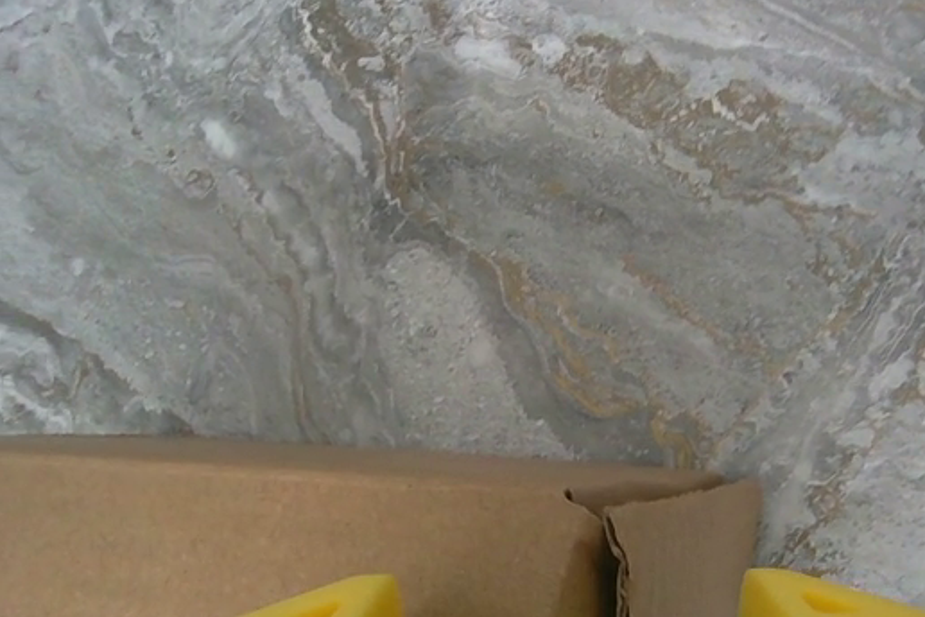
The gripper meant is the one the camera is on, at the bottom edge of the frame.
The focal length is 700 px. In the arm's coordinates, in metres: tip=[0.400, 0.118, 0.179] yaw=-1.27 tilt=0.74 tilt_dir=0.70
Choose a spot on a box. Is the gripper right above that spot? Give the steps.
Box: pixel (572, 587)
Where the gripper would land: (586, 601)
Error right in the image ~ -0.002 m
Error up in the image ~ 0.002 m
Image right, in the arm's axes = (cos(yaw), sin(yaw)) = (cos(-1.27), sin(-1.27)) = (0.296, -0.955)
Image up, in the arm's axes = (-sin(yaw), cos(yaw)) = (0.955, 0.296)
Move = error right * image right + error up * image up = -0.002 * (0.296, -0.955) + 0.002 * (0.955, 0.296) = (0.001, 0.003) m
Target = tip + move = (0.400, 0.118) + (0.001, 0.003) = (0.401, 0.121) m
Distance to move = sqrt(0.001**2 + 0.003**2) = 0.003 m
Lined up (within 0.02 m)? 0.003 < 0.02, so yes
